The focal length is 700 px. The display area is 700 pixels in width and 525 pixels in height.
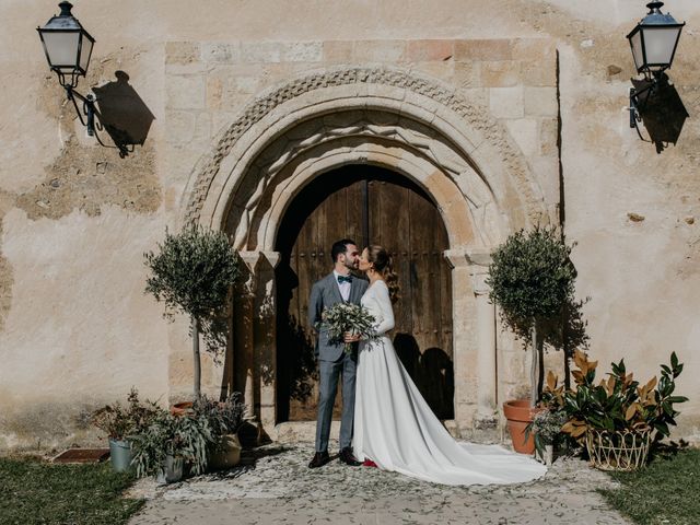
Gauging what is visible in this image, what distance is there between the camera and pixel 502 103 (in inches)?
227

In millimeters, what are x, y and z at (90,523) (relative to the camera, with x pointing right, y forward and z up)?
(-1534, 4141, -1540)

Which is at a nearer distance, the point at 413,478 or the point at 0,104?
the point at 413,478

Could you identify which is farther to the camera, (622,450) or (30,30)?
(30,30)

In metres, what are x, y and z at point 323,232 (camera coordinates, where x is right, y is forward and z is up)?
(-0.24, 6.25, 0.27)

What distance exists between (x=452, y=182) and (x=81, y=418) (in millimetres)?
3723

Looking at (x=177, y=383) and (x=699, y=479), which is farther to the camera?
(x=177, y=383)

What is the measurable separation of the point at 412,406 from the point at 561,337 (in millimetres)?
1393

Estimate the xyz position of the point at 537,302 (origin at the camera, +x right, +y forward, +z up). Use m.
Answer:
(1.40, 5.23, -0.30)

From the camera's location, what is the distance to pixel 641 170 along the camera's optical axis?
5.82 meters

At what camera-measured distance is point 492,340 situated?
5887 millimetres

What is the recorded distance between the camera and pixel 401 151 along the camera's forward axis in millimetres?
6098

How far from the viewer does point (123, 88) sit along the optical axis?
5895mm

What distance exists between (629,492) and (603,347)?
58.8 inches

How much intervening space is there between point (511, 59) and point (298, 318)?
2.85m

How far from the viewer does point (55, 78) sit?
593cm

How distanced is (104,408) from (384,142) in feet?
10.5

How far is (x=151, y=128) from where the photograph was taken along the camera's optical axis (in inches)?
232

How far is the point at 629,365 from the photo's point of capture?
228 inches

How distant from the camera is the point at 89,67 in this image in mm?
5902

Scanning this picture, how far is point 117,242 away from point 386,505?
3.13 metres
